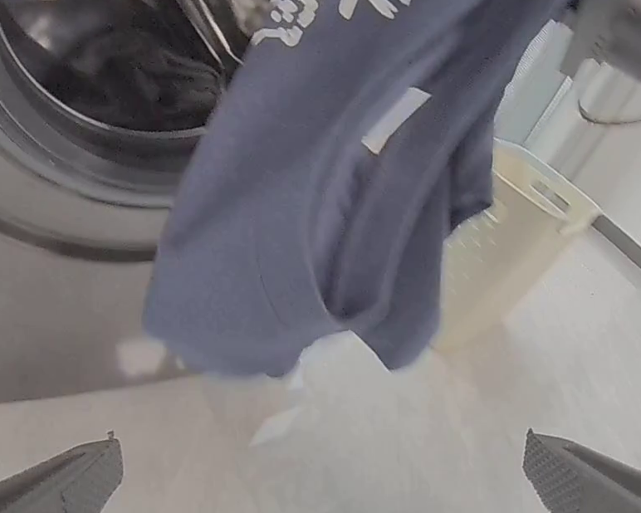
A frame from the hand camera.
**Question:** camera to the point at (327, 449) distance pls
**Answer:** 566 millimeters.

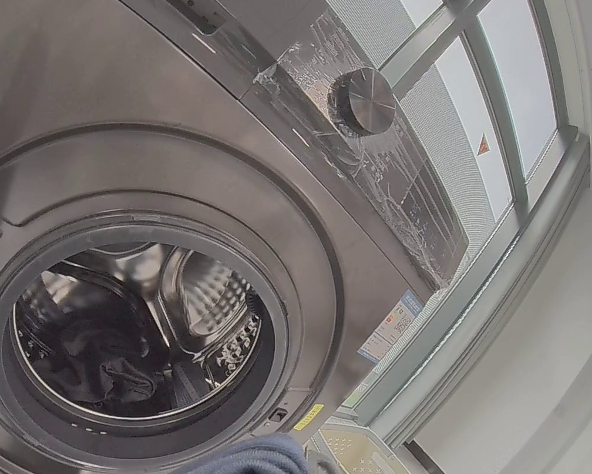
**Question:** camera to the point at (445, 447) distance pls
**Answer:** 1877 millimeters.

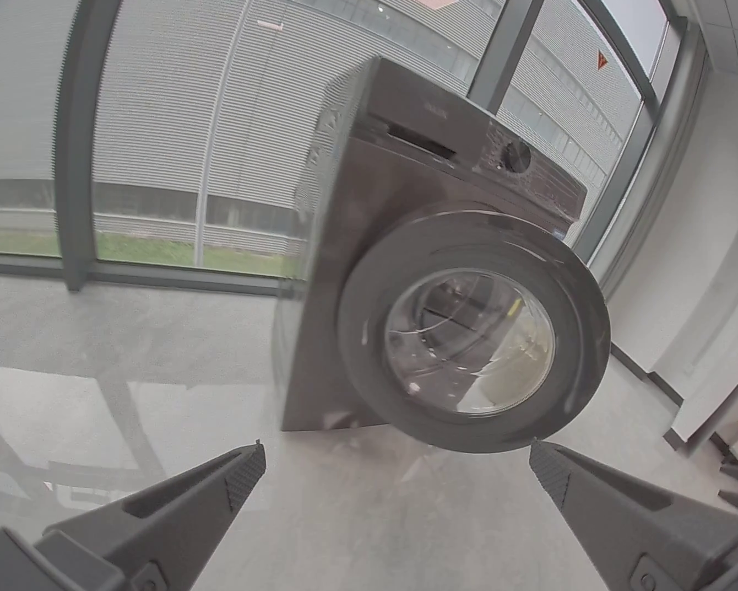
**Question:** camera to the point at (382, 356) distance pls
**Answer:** 548 millimeters.

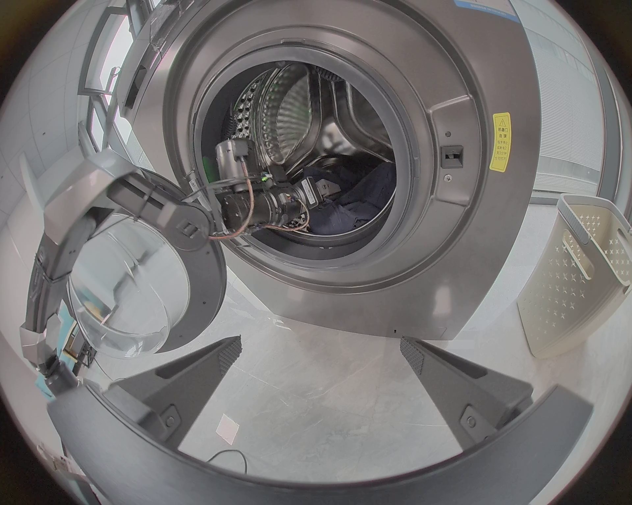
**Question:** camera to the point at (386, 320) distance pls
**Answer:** 362 millimeters.

